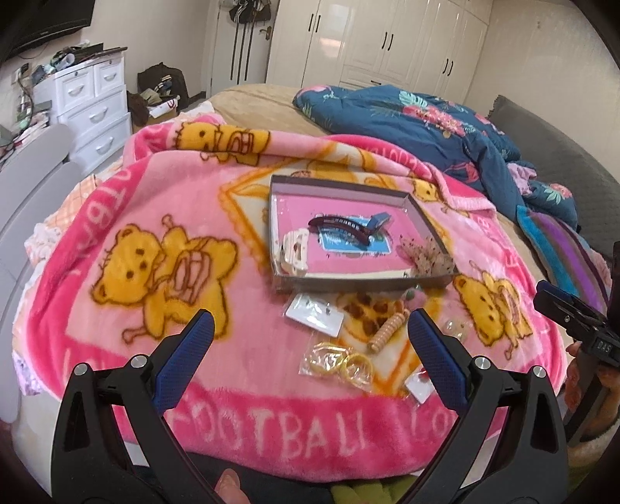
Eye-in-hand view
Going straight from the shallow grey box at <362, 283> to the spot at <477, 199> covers 0.569 metres.
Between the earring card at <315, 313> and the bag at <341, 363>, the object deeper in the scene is the earring card.
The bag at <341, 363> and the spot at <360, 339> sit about 0.047 metres from each other.
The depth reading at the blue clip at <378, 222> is 0.396 metres.
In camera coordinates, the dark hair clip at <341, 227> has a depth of 0.392 metres.
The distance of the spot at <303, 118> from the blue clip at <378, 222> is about 0.694 metres.
